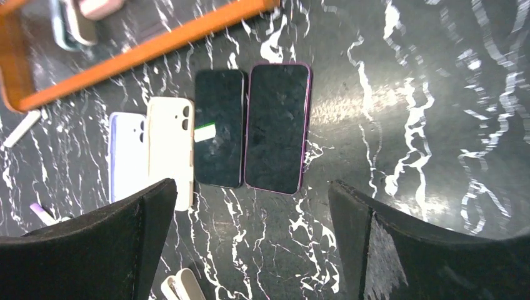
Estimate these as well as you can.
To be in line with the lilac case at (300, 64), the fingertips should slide 49 mm to the right.
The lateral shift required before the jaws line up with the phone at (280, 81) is 28 mm to the right.
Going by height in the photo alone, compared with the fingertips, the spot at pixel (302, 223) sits lower.
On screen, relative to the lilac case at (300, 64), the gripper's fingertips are lower.
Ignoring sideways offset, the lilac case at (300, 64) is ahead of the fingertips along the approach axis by 181 mm.
